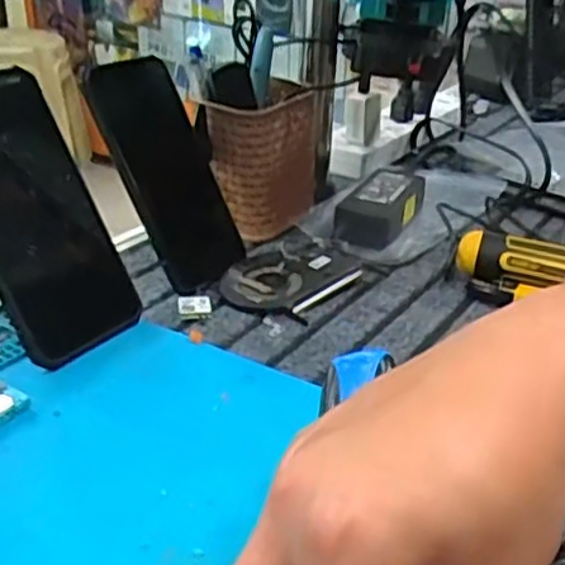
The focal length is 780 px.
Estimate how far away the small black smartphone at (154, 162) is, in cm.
55.3
